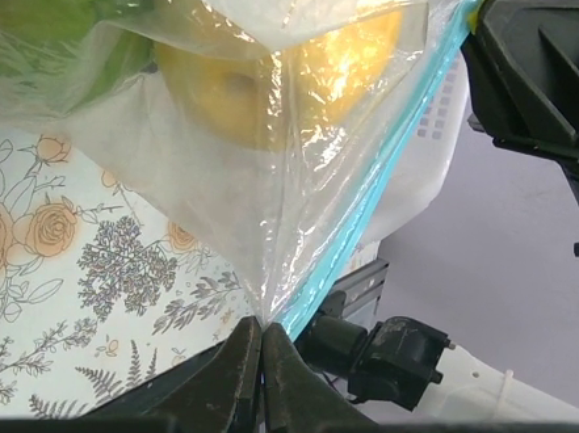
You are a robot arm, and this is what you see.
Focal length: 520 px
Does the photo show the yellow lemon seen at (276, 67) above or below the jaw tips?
above
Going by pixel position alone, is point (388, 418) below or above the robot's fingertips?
below
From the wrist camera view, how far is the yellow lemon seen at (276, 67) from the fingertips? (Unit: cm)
7.1cm
